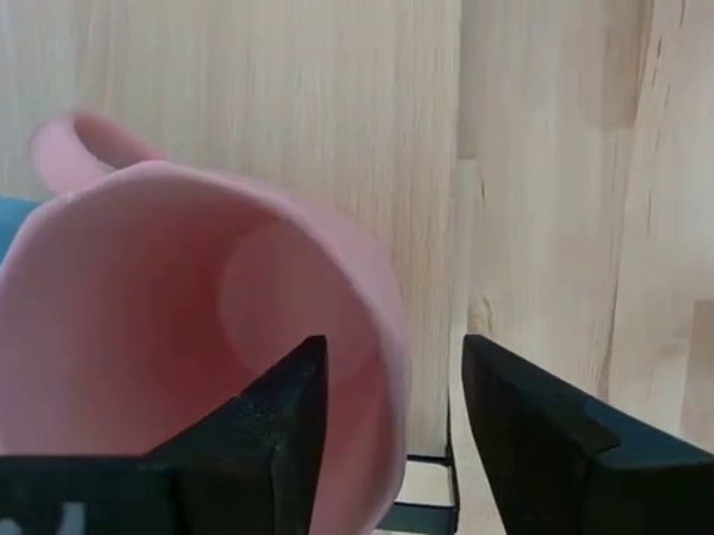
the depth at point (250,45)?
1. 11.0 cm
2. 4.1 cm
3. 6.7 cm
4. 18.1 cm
4
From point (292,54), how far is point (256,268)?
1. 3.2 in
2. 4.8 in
1
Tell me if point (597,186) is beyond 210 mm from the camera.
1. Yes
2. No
1
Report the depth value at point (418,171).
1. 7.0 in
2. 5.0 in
1
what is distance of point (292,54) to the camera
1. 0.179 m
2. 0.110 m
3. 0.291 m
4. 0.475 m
1
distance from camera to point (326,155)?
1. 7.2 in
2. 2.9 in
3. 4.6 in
1
